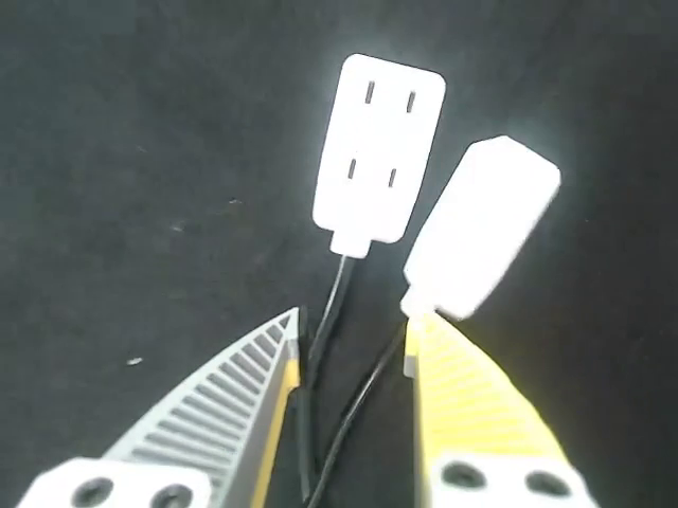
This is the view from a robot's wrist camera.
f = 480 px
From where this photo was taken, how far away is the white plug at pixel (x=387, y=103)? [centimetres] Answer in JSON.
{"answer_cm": 14.3}
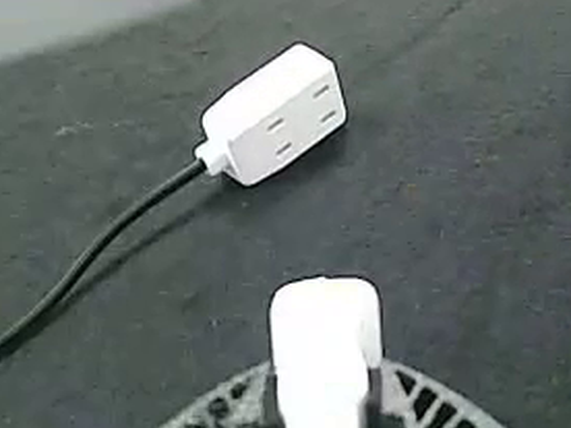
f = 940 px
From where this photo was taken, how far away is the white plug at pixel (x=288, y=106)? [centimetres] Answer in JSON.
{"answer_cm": 33.2}
